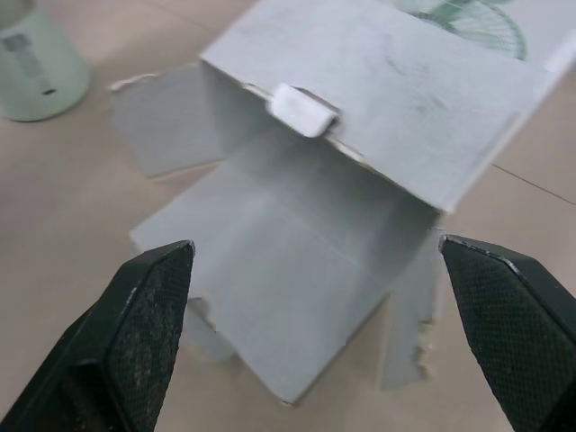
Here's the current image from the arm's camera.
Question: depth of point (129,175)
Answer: around 25.5 cm

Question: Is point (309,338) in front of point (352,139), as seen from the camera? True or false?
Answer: false

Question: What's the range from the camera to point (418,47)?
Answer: around 17.1 cm

